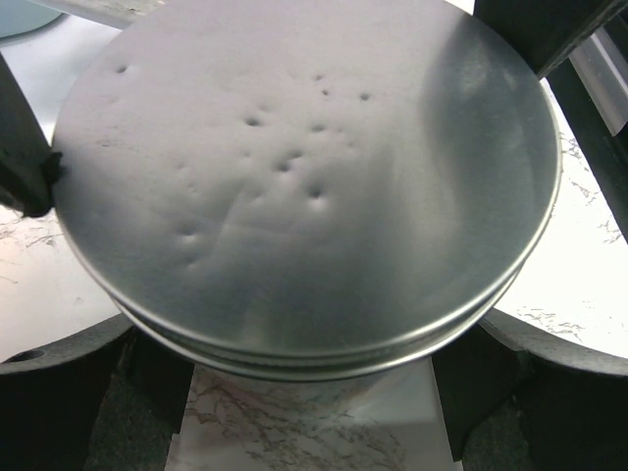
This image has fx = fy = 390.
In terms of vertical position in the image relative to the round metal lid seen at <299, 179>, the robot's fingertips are further down.
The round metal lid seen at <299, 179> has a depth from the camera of 6.0 cm.
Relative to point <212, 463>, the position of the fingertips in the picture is higher.
